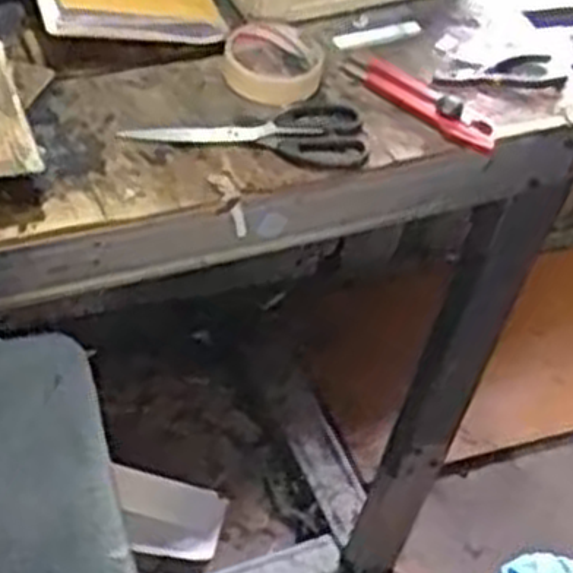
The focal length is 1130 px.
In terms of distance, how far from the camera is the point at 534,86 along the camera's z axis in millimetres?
930

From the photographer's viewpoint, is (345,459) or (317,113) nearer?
(317,113)

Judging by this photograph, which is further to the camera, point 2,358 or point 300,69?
point 300,69

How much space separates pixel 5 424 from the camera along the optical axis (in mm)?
615

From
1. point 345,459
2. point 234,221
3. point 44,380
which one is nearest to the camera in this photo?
point 44,380

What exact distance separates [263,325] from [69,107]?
0.854 m

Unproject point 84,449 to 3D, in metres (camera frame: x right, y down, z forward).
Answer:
(-0.110, 0.089, 0.607)

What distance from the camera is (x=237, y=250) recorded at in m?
0.887

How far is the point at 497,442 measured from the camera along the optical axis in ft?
5.504

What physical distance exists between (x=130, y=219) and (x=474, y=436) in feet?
3.248

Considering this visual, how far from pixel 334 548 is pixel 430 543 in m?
0.184

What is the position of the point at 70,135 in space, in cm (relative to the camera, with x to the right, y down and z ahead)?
(-16.4, -11.5, 85.0)

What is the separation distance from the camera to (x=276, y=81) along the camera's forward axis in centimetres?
90.6

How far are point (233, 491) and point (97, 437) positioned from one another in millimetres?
999

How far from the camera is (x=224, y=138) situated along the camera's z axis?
2.861 feet

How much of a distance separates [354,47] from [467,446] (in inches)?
34.03

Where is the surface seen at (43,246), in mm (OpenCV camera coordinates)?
(-180, -30, 827)

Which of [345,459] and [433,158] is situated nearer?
[433,158]

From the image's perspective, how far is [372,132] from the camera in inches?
35.09

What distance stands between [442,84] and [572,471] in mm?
920

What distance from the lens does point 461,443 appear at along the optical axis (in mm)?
1668

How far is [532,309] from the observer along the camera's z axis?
1857 millimetres

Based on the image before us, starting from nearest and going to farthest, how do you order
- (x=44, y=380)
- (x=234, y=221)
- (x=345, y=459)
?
(x=44, y=380)
(x=234, y=221)
(x=345, y=459)
